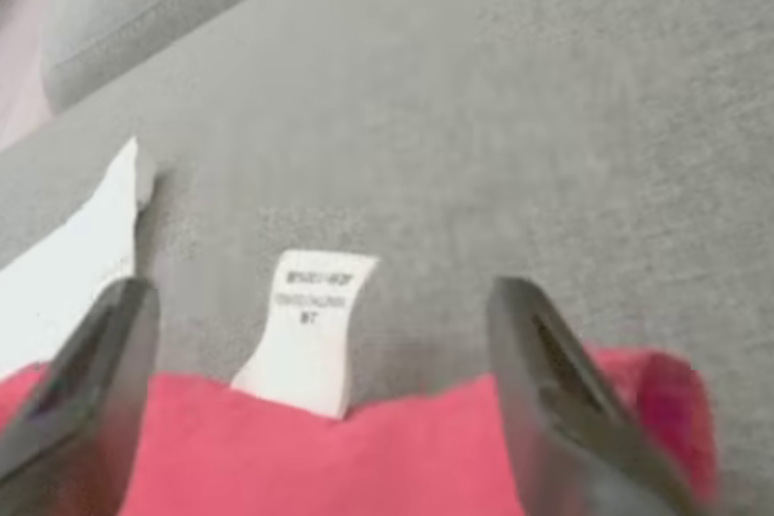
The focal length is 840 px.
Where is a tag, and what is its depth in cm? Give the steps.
Pixel: (313, 326)
Opposite edges: (288, 405), (318, 250)
Span in pixels = √((318 − 288)² + (405 − 250)²) = 158 px
True span ≈ 3.1 cm
Depth = focal length × true span ÷ span in pixels = 840 × 3.1 ÷ 158 = 16.5 cm
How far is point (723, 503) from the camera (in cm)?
12.2
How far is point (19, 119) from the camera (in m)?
1.57
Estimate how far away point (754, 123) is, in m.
0.15
